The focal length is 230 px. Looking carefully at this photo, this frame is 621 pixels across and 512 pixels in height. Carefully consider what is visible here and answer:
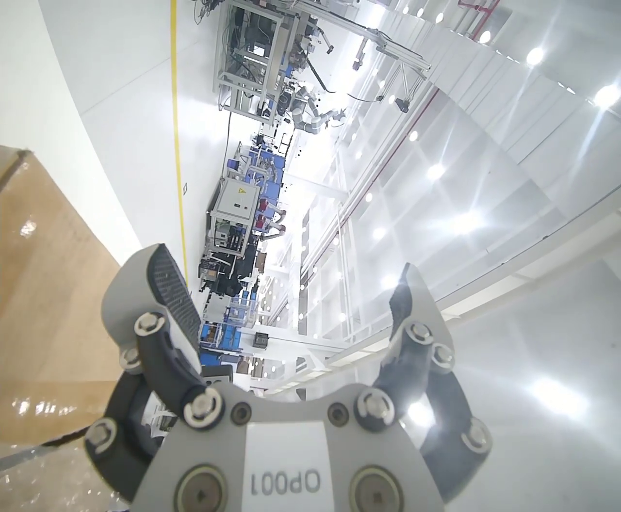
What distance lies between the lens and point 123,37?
43.03 inches

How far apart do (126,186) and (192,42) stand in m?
1.438

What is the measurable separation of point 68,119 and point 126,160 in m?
1.529

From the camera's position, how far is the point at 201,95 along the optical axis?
100.68 inches

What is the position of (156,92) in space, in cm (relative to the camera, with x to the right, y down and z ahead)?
(-100.6, -116.0, 162.2)

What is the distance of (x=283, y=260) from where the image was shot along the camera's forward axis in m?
9.461

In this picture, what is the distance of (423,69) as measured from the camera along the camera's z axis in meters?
2.757

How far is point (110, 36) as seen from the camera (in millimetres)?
1005

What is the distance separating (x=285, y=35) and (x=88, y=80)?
2.409 m

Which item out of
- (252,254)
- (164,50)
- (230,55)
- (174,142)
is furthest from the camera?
(252,254)

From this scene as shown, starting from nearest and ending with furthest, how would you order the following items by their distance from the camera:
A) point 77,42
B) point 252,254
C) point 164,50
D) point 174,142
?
1. point 77,42
2. point 164,50
3. point 174,142
4. point 252,254

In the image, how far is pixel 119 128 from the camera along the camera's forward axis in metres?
1.317

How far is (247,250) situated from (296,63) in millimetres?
3708

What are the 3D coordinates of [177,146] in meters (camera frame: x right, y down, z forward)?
(-1.174, -1.052, 2.280)

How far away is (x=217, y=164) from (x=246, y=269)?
2494mm

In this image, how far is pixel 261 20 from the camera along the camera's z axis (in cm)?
285.1

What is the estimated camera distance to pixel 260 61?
3.168 m

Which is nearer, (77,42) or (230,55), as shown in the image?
(77,42)

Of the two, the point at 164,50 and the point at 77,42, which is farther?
the point at 164,50

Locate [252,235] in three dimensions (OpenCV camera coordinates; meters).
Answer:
(-0.983, -0.387, 5.405)

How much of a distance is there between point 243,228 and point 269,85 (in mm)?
2761

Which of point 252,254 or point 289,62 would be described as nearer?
point 289,62

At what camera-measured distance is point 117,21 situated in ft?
3.309
